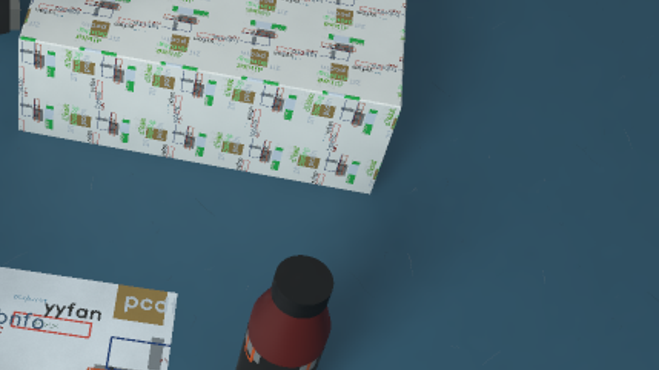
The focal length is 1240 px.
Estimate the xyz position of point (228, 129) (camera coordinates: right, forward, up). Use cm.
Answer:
(-6.5, 79.2, 3.5)

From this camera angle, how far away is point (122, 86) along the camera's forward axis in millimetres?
768

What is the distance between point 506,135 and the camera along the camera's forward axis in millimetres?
890

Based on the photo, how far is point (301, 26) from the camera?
0.79m

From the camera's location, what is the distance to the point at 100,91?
2.533ft

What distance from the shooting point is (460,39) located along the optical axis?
0.94 metres

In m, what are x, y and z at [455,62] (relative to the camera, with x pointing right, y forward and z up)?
(0.092, 0.927, 0.091)

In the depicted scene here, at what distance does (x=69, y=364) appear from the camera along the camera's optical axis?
2.324ft

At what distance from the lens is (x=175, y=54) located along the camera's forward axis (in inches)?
29.80

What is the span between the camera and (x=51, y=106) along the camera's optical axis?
0.79 meters

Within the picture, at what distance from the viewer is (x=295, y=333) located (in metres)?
0.63

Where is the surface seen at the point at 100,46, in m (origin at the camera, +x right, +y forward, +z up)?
(-0.140, 0.749, 0.085)
